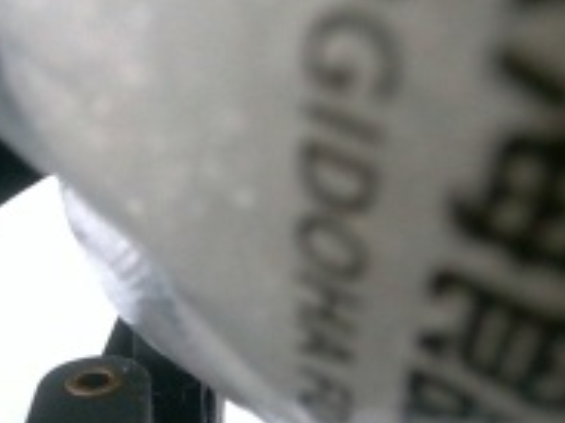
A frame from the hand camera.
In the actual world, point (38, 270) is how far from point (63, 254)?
The vector from point (38, 270) to point (63, 254) has a length of 0.6 in.

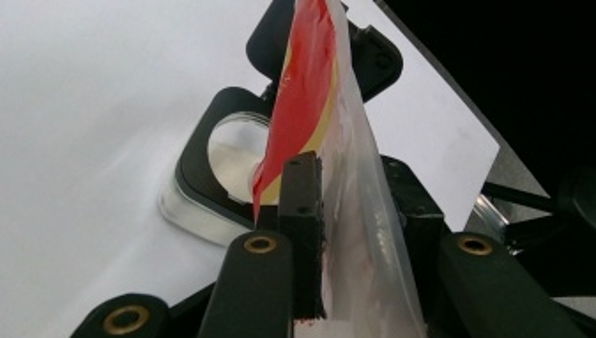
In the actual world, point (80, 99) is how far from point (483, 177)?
The vector from point (80, 99) to point (483, 177) has a length of 16.2 in.

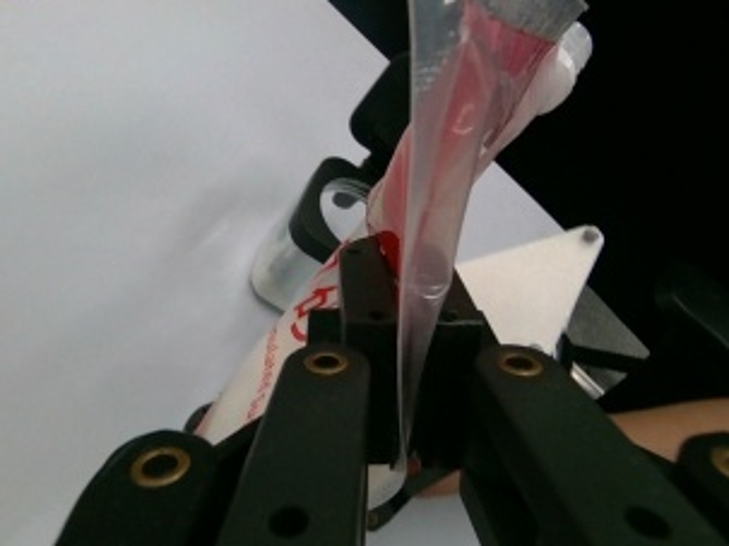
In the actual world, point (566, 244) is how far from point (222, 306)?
The vector from point (566, 244) to point (222, 306) has a length of 8.3 in.

